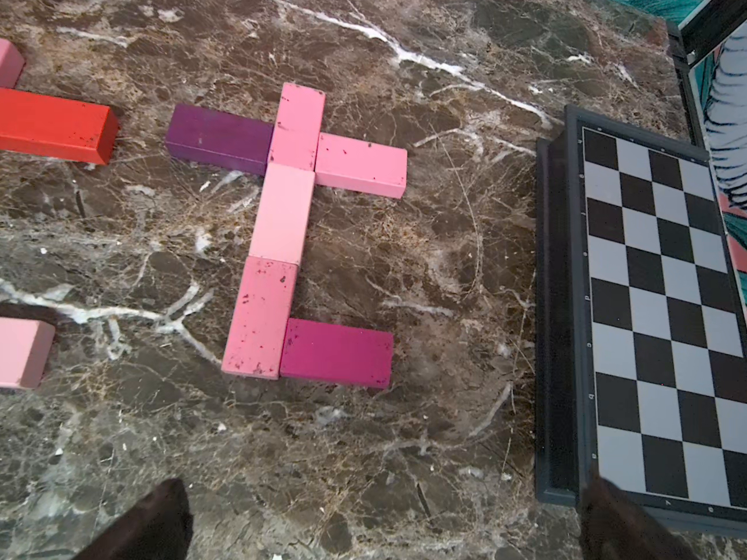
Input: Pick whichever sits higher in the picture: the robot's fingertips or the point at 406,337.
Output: the point at 406,337
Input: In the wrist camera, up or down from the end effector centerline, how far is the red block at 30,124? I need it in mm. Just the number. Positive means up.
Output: 61
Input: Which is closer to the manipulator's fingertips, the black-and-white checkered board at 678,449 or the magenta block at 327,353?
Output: magenta block
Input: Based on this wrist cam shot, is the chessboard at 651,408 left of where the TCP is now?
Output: no
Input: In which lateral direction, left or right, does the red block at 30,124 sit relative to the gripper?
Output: left
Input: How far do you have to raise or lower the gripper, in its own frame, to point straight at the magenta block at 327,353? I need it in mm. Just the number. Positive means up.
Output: -44
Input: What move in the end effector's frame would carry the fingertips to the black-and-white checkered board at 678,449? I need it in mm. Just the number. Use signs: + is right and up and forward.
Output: 167, -93, 95
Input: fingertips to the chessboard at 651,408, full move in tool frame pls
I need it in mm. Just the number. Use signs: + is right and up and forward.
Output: 154, -76, 107
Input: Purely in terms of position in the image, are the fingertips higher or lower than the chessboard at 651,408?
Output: lower
